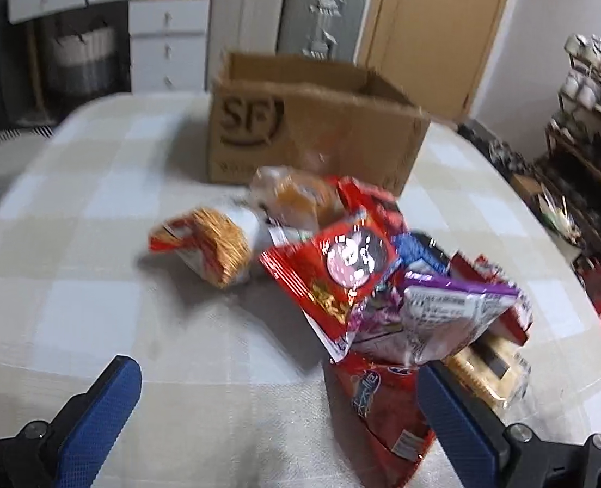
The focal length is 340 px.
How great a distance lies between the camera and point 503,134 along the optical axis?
2.128 meters

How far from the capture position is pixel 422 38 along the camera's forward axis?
1.944 meters

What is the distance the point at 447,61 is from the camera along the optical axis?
6.835ft

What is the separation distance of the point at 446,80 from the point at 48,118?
2691 millimetres

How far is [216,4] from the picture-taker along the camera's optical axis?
117.4 cm

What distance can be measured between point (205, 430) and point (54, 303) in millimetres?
151

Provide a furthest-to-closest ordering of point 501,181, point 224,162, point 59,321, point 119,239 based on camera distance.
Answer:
point 501,181 > point 224,162 > point 119,239 > point 59,321

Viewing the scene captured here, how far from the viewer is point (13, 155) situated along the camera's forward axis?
831 mm

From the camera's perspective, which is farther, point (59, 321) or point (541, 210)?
point (541, 210)

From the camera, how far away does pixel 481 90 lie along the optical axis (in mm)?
2272

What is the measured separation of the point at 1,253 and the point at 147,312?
0.570 ft

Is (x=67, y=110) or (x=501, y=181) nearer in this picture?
(x=501, y=181)

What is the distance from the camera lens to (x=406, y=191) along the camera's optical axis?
0.398m

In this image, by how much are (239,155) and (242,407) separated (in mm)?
247

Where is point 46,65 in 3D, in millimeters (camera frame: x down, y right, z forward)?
(-1015, -1345, 1237)

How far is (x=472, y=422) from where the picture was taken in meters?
0.072

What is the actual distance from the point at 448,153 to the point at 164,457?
1.907 feet

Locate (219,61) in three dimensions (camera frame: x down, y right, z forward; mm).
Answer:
(-867, -365, 1383)

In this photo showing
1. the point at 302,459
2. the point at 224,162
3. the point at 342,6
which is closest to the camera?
the point at 302,459

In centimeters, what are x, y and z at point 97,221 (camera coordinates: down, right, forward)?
(-2.4, -18.8, 27.3)

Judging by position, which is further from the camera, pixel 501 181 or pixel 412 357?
pixel 501 181

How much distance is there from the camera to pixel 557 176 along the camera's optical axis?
1.392 m

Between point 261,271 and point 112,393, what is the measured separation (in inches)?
6.85
